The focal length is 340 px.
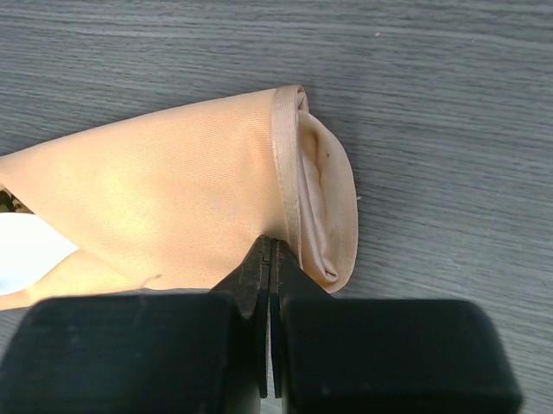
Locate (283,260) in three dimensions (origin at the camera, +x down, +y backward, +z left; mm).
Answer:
(18, -114, -2)

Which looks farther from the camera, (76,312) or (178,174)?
(178,174)

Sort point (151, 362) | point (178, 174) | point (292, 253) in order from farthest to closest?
1. point (178, 174)
2. point (292, 253)
3. point (151, 362)

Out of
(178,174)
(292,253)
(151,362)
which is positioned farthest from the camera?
(178,174)

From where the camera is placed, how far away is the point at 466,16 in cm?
12.1

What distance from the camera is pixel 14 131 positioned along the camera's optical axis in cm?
18.7

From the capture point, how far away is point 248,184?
13.7 centimetres

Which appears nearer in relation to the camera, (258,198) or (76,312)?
(76,312)

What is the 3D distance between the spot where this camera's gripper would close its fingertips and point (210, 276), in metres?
0.031

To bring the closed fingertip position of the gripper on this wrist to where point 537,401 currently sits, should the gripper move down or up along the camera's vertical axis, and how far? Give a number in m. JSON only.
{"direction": "down", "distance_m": 0.063}

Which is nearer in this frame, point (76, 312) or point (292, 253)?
point (76, 312)

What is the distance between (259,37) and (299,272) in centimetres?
10.1

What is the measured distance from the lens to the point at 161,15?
0.151 m

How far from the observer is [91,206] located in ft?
0.528

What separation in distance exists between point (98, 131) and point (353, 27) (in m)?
0.122

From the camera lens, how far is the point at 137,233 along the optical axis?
157mm

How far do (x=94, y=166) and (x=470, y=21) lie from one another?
0.166 meters

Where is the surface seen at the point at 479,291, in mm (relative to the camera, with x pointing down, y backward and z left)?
(35, -137, -82)

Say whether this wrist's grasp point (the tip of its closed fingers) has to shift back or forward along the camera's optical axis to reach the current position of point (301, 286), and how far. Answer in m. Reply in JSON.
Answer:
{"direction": "back", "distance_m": 0.059}

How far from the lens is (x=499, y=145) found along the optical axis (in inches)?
4.95

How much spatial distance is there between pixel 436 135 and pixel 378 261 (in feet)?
0.186

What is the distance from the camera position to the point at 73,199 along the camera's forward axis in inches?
6.42

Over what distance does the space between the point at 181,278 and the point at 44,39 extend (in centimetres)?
14.0

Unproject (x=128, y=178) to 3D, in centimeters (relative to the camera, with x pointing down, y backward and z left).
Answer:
(-1.3, -15.3, 6.8)

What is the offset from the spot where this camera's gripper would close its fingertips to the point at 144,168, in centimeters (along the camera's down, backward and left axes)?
(-3.5, 0.0, 5.6)

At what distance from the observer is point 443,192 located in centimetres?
13.4

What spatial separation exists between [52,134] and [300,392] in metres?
0.201
